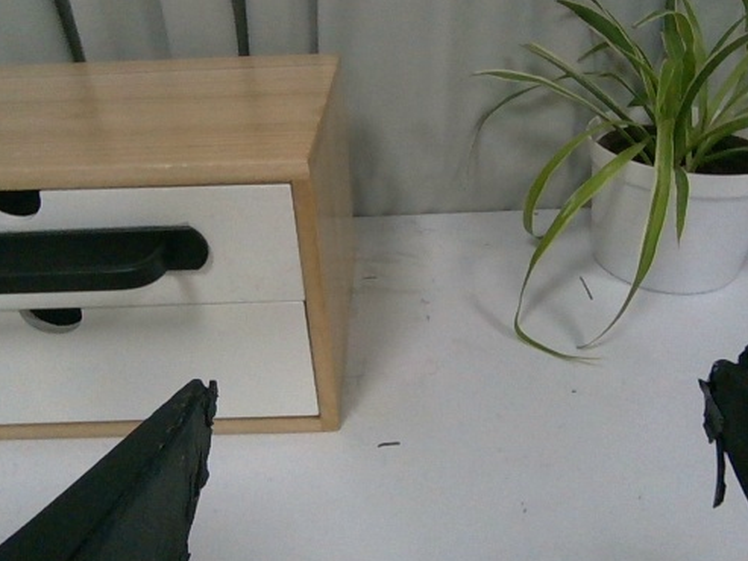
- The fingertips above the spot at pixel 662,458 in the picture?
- yes
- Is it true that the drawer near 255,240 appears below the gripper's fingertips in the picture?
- no
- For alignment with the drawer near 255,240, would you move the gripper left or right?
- left
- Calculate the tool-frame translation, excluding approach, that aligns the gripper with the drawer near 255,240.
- 83 millimetres left and 102 millimetres down
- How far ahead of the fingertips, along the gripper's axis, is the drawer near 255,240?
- 228 millimetres
